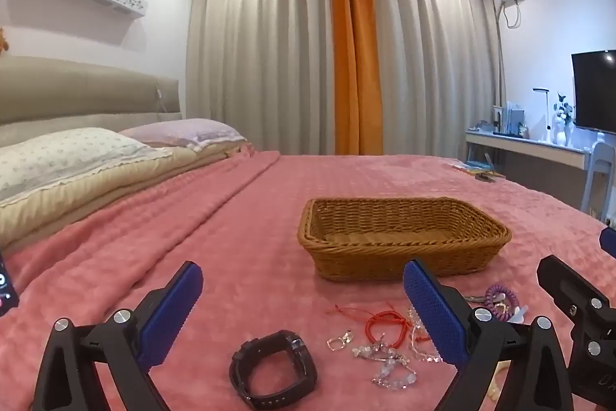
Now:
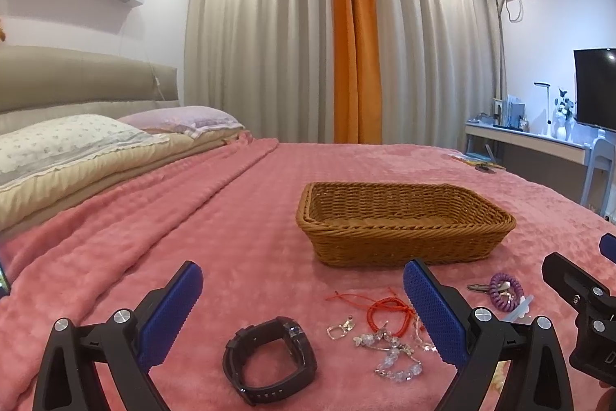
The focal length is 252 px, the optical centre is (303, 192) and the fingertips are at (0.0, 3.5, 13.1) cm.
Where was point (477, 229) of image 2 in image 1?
[473, 243]
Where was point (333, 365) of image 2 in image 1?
[333, 375]
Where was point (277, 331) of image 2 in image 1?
[281, 344]
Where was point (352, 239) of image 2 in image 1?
[351, 255]
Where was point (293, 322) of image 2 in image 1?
[295, 335]
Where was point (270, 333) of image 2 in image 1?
[274, 346]
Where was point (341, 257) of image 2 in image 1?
[341, 272]
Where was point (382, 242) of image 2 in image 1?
[380, 257]
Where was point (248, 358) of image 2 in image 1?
[254, 368]
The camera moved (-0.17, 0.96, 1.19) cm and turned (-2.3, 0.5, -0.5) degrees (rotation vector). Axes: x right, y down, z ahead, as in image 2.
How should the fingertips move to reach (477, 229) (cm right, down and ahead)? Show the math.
Match in image 1: (473, 243)
Lens distortion: too large to triangulate
Depth by eye: about 23.0 cm
Right of the camera: about 19.4 cm
Down from the camera: about 4.1 cm
Offset = (right, down, depth) - fingertips = (19.4, 4.1, 23.0) - (0.0, 3.5, 13.1) = (19.4, 0.6, 9.9) cm
Between the fingers? no
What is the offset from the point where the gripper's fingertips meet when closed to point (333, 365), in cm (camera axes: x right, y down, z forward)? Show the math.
Match in image 1: (333, 375)
Lens distortion: too large to triangulate
Depth by eye: about 15.4 cm
Right of the camera: about 2.2 cm
Down from the camera: about 12.8 cm
Offset = (right, down, depth) - fingertips = (2.2, 12.8, 15.4) - (0.0, 3.5, 13.1) = (2.2, 9.3, 2.3) cm
Between the fingers? no
